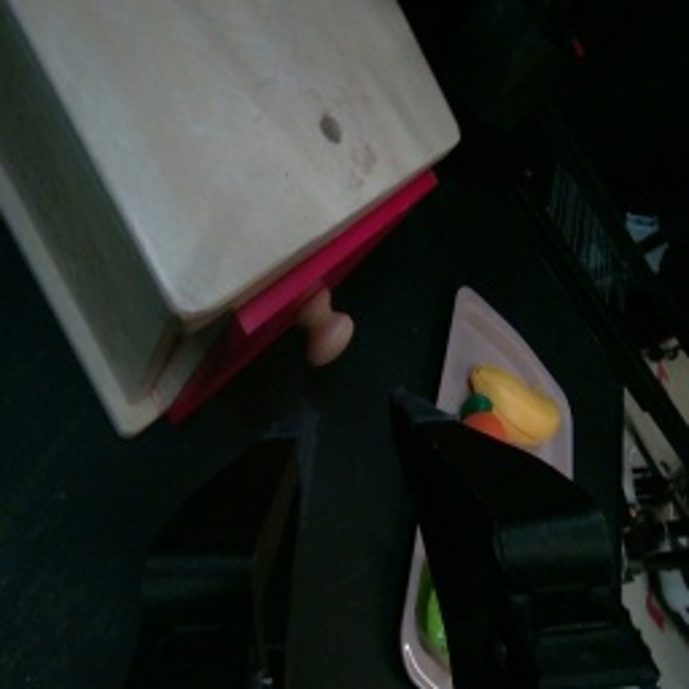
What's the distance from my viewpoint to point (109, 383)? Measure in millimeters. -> Approximately 181 mm
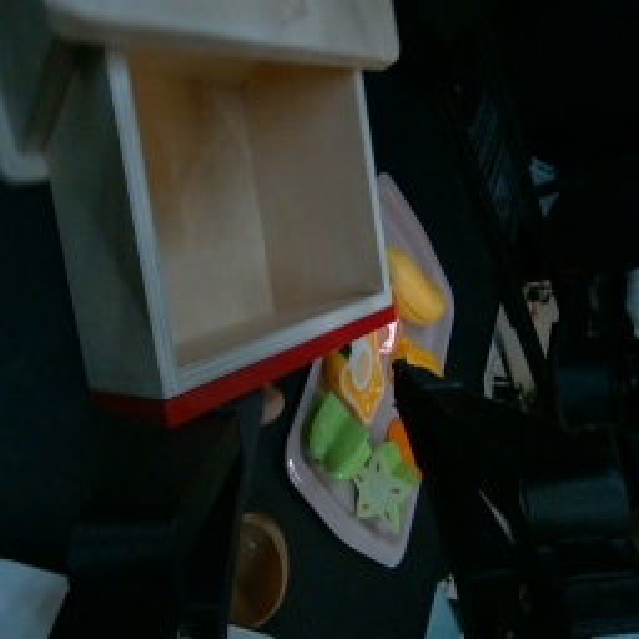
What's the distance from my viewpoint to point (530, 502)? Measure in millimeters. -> Approximately 71 mm
